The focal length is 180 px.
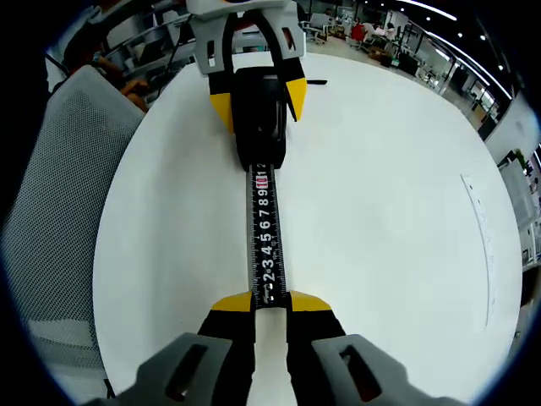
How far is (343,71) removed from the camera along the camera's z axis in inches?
12.06

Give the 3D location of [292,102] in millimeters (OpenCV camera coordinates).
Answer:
(18, -106, 154)

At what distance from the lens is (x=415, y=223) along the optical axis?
5.93 inches

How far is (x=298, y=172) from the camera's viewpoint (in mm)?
173

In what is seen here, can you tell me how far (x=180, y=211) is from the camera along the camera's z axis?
0.154 meters

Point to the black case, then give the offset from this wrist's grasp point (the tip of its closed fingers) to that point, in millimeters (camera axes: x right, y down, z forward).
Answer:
[260,136], offset (-15, -122, 13)

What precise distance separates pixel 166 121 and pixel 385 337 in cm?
38.5

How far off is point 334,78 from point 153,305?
45.7 centimetres

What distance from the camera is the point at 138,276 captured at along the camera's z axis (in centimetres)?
12.5

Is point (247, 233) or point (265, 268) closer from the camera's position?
point (265, 268)

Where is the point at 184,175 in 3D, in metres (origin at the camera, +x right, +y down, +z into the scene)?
(-0.095, -0.036, 0.171)

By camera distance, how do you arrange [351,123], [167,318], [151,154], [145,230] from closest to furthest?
[167,318] < [145,230] < [151,154] < [351,123]

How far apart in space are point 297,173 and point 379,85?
36.6 cm

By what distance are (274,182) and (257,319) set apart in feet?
0.377

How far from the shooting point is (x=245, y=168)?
168mm

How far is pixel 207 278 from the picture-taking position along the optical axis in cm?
13.0

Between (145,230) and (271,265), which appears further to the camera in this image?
(145,230)

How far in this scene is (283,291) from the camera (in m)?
0.116
